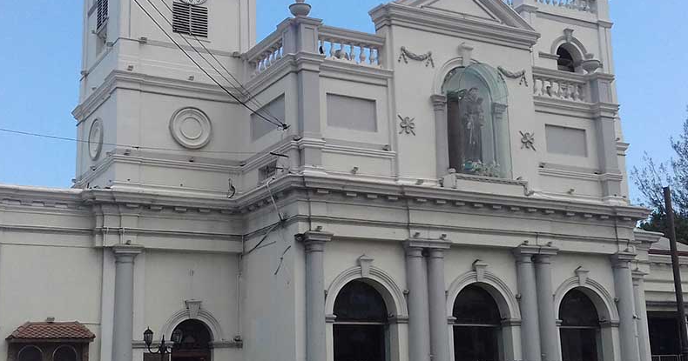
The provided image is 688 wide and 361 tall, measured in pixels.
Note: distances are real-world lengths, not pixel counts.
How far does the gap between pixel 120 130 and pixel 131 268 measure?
4.00m

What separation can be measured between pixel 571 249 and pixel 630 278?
2.63 metres

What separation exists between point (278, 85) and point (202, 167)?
338 cm

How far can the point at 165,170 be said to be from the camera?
2700 centimetres

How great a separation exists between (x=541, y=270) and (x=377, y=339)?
5.52 metres

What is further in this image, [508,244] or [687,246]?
[687,246]

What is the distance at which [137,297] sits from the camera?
2550 centimetres

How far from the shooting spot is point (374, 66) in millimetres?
26627

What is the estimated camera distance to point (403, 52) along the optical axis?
88.6 feet

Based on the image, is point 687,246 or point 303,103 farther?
point 687,246

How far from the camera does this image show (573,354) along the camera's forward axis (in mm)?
29091

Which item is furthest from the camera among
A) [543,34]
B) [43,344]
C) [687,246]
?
[687,246]

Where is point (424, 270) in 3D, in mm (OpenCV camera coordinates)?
(2204, 2476, 26001)

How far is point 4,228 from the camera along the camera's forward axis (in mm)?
24544

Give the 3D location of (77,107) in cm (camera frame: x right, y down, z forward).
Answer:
(-855, -235, 3052)

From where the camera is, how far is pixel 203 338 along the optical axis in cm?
2653

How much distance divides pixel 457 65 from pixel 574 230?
6129mm

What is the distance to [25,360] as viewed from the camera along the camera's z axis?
947 inches

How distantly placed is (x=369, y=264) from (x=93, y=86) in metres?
11.0

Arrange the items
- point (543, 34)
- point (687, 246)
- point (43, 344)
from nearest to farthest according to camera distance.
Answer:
point (43, 344)
point (543, 34)
point (687, 246)

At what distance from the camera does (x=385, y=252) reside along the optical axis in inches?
1015

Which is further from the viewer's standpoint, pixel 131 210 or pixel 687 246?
pixel 687 246

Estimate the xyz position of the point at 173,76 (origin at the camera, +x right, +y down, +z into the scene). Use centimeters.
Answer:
(-501, -305, 2793)
